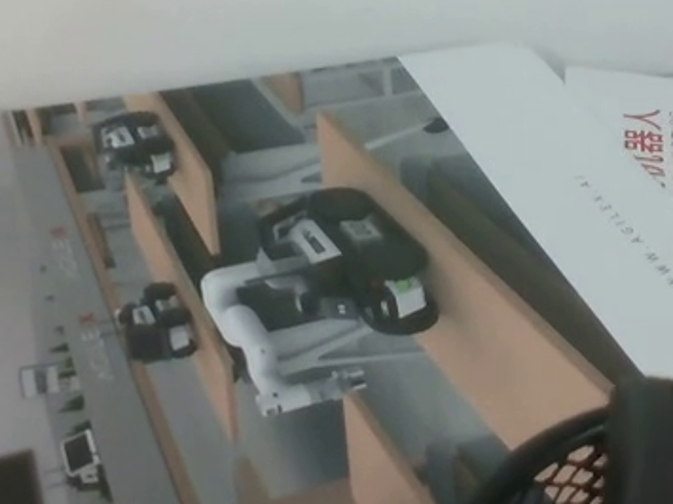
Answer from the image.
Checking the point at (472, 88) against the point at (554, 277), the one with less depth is the point at (554, 277).
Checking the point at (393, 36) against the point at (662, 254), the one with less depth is the point at (662, 254).
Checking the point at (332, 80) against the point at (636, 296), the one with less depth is the point at (636, 296).
